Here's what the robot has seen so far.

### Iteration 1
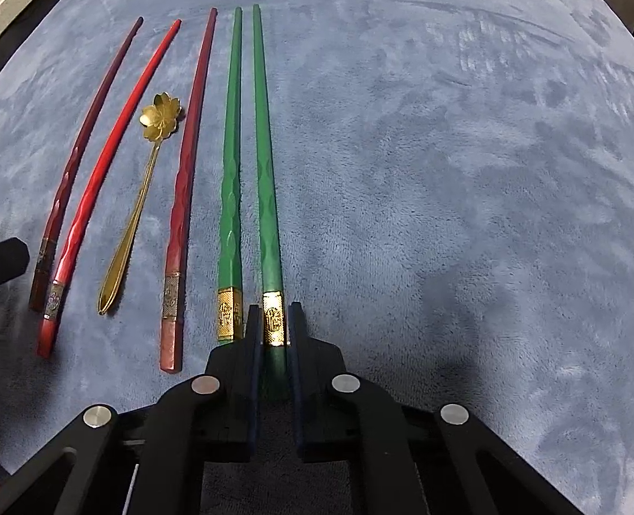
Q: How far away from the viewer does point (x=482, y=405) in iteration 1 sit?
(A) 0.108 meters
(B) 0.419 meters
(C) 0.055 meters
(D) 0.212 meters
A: A

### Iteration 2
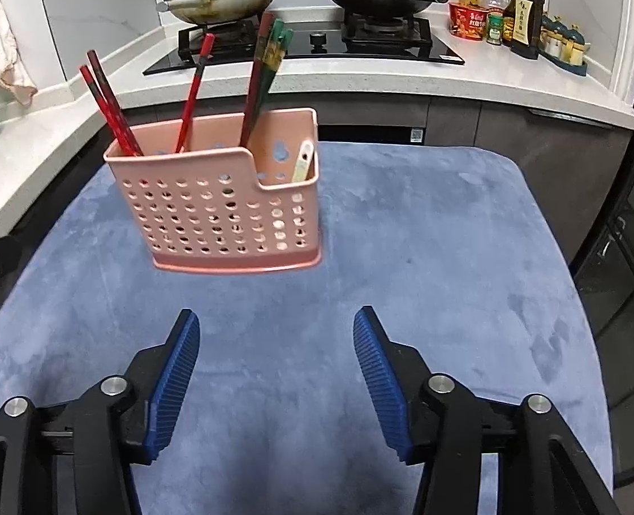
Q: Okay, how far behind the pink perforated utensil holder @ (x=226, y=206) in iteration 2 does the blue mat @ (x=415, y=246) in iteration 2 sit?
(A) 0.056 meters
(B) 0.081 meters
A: B
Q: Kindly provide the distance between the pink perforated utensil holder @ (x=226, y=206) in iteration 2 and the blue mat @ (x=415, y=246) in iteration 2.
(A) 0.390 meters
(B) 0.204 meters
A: B
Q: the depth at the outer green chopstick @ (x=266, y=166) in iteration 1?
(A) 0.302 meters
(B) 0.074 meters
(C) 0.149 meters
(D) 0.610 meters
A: C
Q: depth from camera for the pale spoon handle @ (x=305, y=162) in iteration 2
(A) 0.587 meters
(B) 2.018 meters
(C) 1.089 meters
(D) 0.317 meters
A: D
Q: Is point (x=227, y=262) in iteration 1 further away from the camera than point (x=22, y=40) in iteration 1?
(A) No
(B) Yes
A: A
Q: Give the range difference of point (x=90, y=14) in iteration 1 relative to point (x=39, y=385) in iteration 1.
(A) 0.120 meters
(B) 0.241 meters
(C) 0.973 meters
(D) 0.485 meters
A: A
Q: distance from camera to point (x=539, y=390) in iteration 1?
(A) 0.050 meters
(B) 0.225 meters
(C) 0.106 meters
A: C
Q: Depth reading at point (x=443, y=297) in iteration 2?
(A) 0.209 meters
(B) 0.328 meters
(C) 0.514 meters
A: B
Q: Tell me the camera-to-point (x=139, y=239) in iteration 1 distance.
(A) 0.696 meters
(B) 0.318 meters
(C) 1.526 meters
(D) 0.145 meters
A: D
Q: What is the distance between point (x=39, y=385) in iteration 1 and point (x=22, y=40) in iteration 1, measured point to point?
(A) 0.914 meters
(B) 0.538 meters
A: B
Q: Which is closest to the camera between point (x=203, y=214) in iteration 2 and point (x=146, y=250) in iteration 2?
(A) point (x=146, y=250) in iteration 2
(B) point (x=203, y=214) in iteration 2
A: B
